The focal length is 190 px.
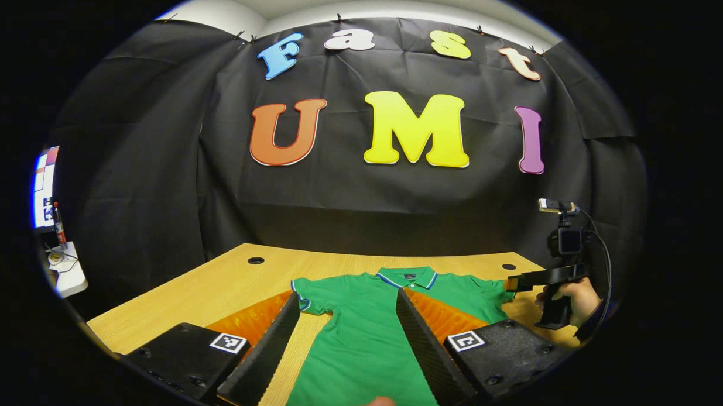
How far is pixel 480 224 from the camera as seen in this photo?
564mm

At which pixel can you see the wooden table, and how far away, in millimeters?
(216,291), 286 millimeters

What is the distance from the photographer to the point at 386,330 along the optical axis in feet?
0.81

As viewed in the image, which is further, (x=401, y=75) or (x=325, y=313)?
(x=401, y=75)

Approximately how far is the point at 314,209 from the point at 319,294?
307mm

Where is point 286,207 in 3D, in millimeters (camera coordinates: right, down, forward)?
(-246, 16, 582)

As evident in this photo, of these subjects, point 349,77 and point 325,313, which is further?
point 349,77

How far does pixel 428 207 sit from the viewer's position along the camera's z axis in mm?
556

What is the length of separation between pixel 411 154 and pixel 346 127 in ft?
0.74

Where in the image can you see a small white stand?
(67, 271)

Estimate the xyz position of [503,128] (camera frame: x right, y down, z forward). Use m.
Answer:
(0.543, -0.323, 0.506)

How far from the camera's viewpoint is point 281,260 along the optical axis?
0.51 metres

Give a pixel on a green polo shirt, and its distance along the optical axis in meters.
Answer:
[363, 332], 0.243 meters

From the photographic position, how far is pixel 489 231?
56.8cm

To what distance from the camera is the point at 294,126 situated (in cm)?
56.2

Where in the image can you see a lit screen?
(44, 185)

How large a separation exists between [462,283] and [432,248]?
0.681 feet

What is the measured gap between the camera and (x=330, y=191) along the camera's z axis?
0.57m

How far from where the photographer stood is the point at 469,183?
0.54 meters

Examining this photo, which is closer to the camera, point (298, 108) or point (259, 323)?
point (259, 323)

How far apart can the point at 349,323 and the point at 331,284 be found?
14.9 centimetres
